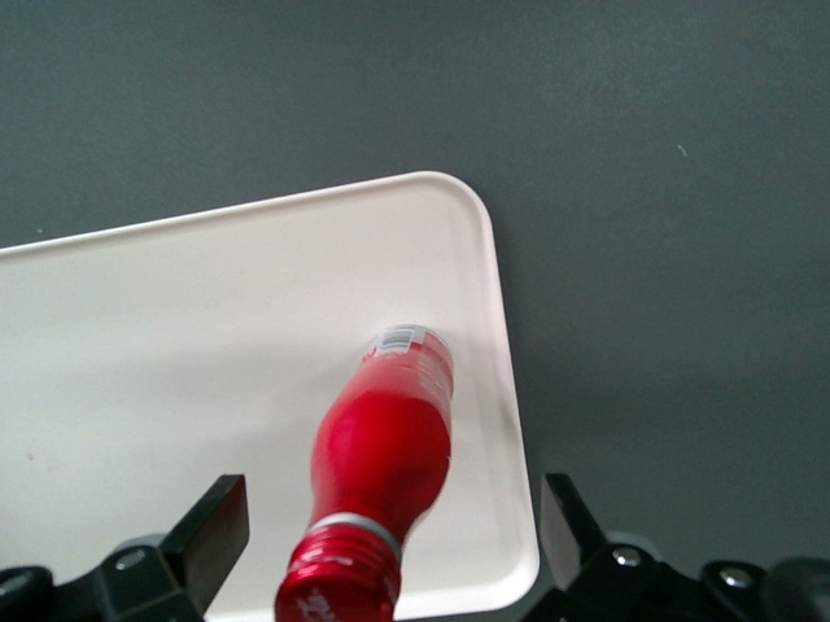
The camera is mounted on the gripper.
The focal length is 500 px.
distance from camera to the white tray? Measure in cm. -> about 29.4 cm
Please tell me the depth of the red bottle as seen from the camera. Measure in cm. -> about 14.0 cm
